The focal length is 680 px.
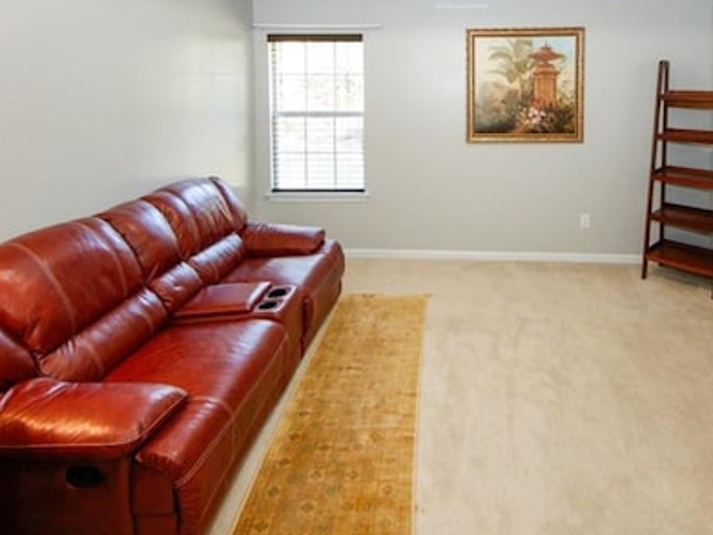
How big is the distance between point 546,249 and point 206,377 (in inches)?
159

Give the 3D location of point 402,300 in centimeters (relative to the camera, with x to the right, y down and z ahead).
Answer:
(34, 23, 491)

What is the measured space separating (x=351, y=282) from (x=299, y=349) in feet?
5.85

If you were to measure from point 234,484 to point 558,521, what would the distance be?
3.95ft

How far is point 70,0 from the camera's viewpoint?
3.30m

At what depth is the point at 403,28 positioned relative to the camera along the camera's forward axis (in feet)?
18.9

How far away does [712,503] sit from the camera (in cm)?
237

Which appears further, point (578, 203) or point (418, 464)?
point (578, 203)

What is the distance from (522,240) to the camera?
19.5 ft

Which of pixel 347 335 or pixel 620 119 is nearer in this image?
pixel 347 335

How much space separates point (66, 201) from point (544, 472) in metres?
2.49

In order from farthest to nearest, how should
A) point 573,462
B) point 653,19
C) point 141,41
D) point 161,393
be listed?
point 653,19 → point 141,41 → point 573,462 → point 161,393

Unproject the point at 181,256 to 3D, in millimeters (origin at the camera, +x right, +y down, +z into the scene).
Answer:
(-917, -63, 3732)

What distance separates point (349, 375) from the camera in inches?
143

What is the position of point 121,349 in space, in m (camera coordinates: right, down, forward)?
(-0.95, 0.33, 2.92)

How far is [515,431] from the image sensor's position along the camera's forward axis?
2979 millimetres

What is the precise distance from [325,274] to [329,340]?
1.36ft

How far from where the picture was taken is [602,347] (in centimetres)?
388

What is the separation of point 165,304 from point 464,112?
3418mm

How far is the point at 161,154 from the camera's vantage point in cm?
430

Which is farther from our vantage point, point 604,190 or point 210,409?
point 604,190

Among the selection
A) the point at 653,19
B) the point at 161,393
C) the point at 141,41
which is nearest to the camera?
the point at 161,393

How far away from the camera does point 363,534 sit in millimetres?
2335
